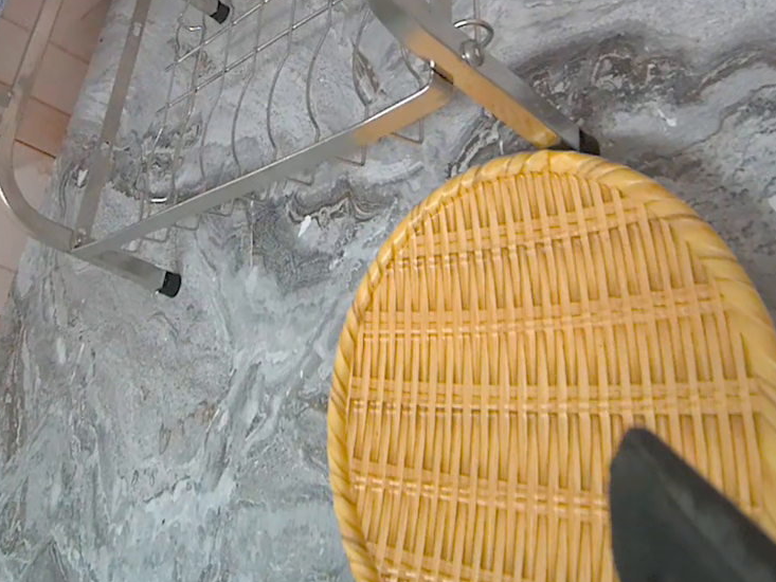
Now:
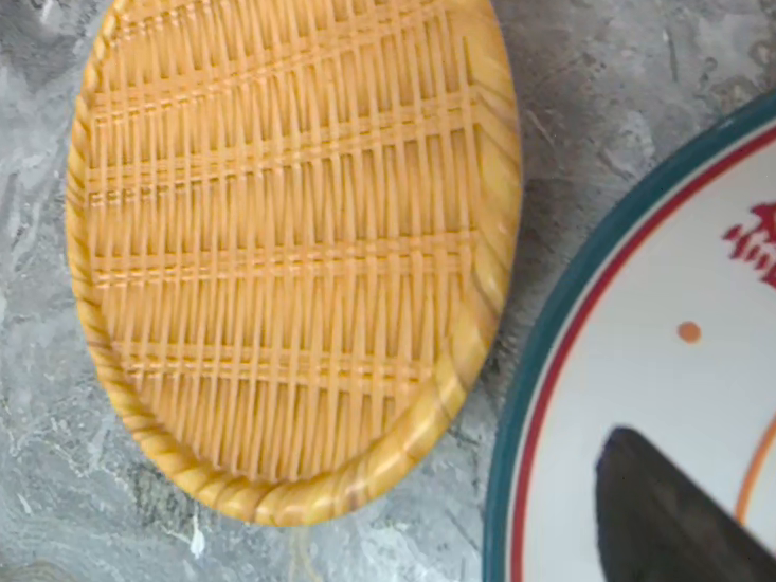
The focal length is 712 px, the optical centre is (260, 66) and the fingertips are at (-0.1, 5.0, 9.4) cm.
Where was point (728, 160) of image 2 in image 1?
out of view
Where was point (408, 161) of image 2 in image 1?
[682, 432]
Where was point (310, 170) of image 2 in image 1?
[578, 421]
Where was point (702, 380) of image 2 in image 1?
out of view
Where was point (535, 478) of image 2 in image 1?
out of view
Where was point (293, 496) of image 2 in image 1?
out of view
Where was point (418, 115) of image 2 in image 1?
[694, 394]
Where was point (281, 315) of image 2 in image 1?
[544, 552]
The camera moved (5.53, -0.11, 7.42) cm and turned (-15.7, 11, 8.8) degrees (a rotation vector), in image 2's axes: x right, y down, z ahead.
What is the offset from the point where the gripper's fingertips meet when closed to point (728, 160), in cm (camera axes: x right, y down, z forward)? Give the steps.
Same point in image 1: out of view, so can't triangulate
Depth by eye ≈ 12.7 cm
Right of the camera = (x - centre x) * depth / focal length = (728 - 260) * 12.7 / 712 = 8.3 cm
Down from the camera = (y - centre y) * depth / focal length = (160 - 66) * 12.7 / 712 = 1.7 cm
Offset = (right, down, depth) - fingertips = (8.3, 1.7, 12.7) - (-0.1, 5.0, 9.4) = (8.4, -3.3, 3.3) cm
Would closing now pinch that exact spot? no
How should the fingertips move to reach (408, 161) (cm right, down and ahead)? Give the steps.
Same point in image 1: (682, 432)
Lens distortion: small
Without the rotation = (682, 432) rotated by (15.7, -11, -8.8) degrees = (518, 145)
Shift in x = 518 - 408 = 110 px
Pixels from centre = 518 - 260 = 258 px
Depth = (focal length * move right - pixels from centre * move ahead) / shift = (712 * 5.53 - 258 * 7.42) / 110 = (3937.36 - 1914.36) / 110 = 2023 / 110 = 18.4 cm
Right of the camera ≈ 3.8 cm
Down from the camera ≈ 2.3 cm
Offset = (right, down, depth) - fingertips = (3.8, 2.3, 18.4) - (-0.1, 5.0, 9.4) = (3.9, -2.7, 9.0) cm
Would closing now pinch that exact spot? no
